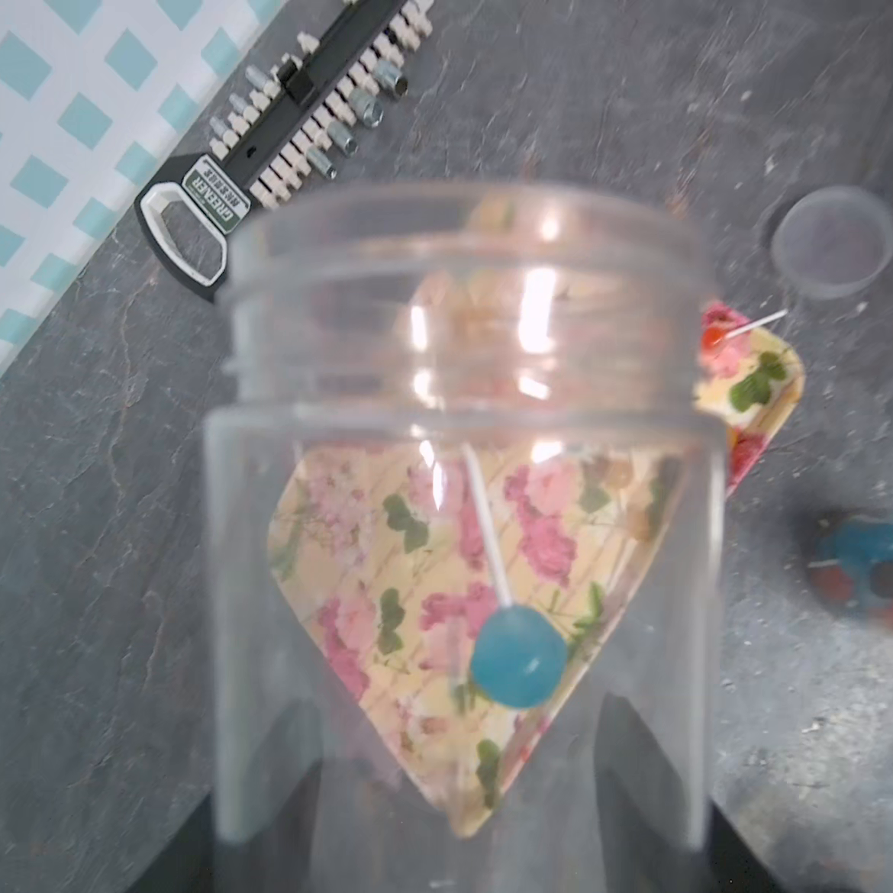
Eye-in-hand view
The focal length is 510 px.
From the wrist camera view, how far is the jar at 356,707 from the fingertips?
~5.4 cm
